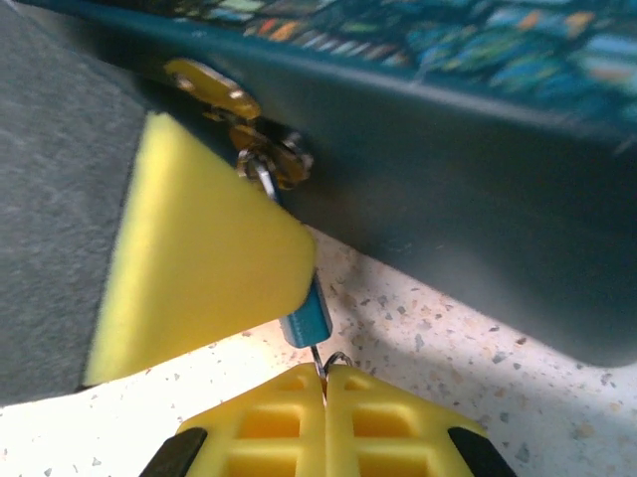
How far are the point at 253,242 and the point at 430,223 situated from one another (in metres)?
0.036

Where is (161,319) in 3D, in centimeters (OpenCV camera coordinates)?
(-2.1, 1.0, 5.1)

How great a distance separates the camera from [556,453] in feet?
0.276

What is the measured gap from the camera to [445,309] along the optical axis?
0.105 m

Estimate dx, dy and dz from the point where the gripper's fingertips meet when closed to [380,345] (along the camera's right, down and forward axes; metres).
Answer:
(0.015, -0.007, 0.013)

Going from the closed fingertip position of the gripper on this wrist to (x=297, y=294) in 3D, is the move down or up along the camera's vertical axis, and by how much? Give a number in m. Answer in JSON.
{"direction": "up", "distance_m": 0.025}

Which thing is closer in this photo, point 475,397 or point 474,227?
point 474,227

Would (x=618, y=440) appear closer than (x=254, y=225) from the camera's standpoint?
No

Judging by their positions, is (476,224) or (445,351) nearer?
(476,224)

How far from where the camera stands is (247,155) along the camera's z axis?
0.275 feet

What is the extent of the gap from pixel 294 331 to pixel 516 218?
0.151 feet

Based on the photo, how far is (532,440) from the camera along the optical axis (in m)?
0.086

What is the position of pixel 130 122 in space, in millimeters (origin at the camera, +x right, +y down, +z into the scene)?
(-22, -14, 45)

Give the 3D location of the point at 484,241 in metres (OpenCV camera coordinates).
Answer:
(0.030, 0.000, 0.070)

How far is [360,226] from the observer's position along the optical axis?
0.327 ft

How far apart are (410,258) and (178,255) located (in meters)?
0.064

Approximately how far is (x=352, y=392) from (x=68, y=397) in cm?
10.8

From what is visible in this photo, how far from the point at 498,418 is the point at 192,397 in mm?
84

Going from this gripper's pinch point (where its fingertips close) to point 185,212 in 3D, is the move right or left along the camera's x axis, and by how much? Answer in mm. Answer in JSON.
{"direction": "left", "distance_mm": 19}

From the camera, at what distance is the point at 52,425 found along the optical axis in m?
0.127

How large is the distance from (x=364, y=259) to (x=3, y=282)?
0.090 metres

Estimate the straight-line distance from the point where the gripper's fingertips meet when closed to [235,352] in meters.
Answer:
0.037

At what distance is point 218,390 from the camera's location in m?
0.114

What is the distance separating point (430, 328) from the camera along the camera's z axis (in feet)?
0.341

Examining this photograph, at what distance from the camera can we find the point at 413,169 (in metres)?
0.064
